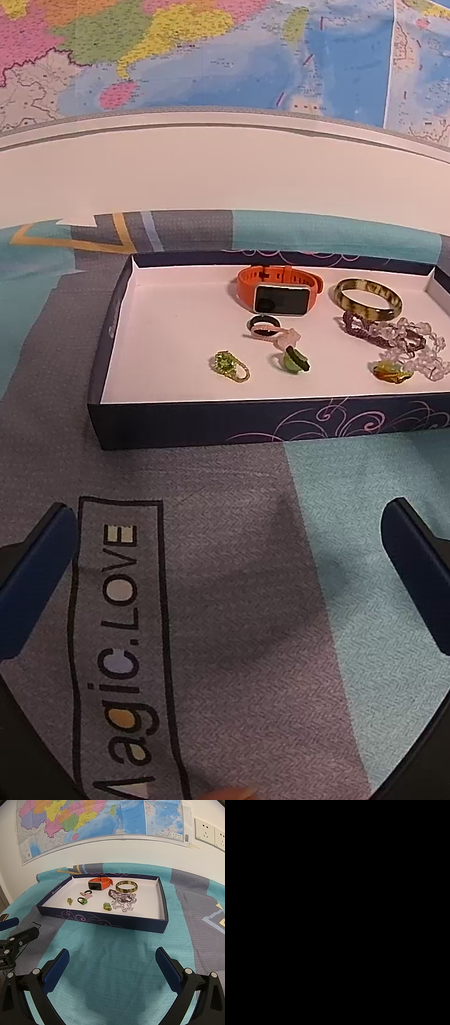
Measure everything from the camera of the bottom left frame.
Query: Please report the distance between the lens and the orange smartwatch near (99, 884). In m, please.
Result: 0.282
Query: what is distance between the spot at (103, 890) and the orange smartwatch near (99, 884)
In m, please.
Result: 0.021
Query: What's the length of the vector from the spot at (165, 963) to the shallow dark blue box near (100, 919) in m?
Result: 0.130
